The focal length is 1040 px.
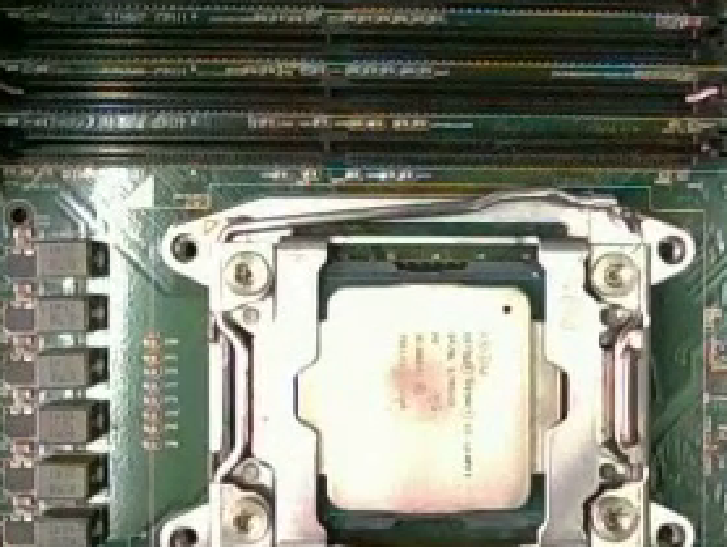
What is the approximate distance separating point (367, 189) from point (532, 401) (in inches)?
2.01

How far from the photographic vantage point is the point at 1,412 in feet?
0.67

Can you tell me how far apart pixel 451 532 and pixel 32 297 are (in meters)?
0.09

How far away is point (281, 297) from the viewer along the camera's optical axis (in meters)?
0.20

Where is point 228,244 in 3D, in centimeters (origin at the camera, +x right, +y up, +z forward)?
(-2.5, 0.5, 19.6)

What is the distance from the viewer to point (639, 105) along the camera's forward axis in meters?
0.20

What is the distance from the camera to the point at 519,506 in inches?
7.66

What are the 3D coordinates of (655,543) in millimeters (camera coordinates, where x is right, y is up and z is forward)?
(57, -52, 198)

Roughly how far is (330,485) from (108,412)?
45 millimetres

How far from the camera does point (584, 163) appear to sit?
0.20m

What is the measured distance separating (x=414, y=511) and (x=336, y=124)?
0.246ft

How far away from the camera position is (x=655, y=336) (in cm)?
20.0

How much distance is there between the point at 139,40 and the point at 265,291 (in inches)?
2.13

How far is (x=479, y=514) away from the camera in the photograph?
19.6 cm

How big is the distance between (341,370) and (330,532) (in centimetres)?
3.1

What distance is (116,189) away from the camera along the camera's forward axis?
0.20 metres

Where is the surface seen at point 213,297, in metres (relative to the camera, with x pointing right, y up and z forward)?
(-0.028, -0.004, 0.197)

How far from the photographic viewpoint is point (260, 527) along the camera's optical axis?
195 mm
